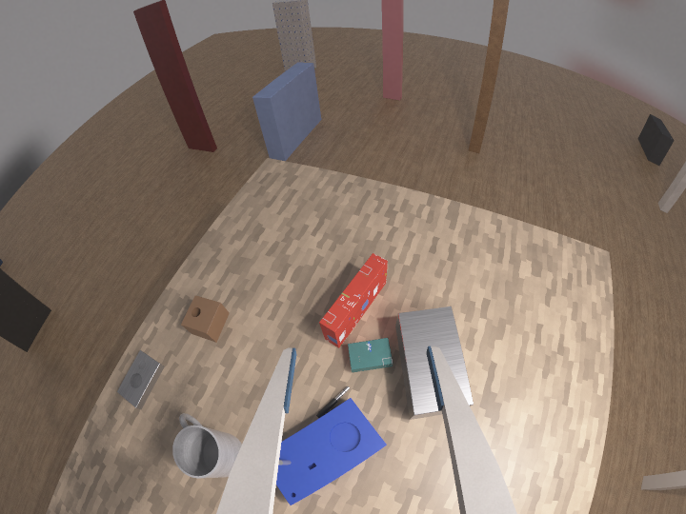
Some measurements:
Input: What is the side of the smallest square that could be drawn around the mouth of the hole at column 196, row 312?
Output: 0.8 inches
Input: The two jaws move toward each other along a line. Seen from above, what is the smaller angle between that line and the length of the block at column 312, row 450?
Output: 35 degrees
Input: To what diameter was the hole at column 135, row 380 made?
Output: 1.2 inches
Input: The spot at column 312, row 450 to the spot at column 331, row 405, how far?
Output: 3.3 inches
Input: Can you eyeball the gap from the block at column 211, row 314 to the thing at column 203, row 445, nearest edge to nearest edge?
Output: 5.7 inches
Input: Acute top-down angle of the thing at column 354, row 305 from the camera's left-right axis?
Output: 55 degrees
